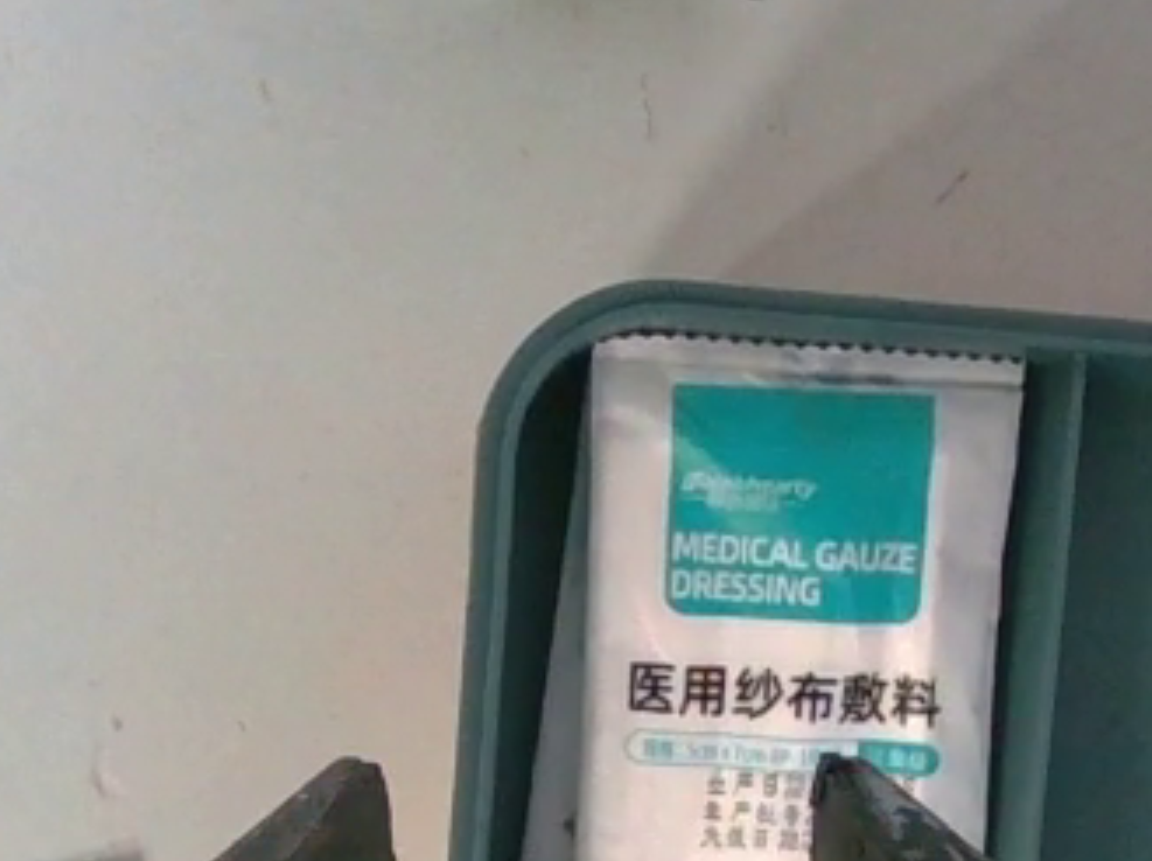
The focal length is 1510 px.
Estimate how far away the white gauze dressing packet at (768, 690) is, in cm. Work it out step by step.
Physical span ≈ 6.2 cm
Opposite edges: (551, 666), (990, 716)
Apparent span = √((990 − 551)² + (716 − 666)²) = 442 px
Depth = focal length × physical span ÷ apparent span = 1510 × 6.2 ÷ 442 = 21.2 cm
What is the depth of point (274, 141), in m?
0.315
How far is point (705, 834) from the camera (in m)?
0.213
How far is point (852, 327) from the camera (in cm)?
19.8
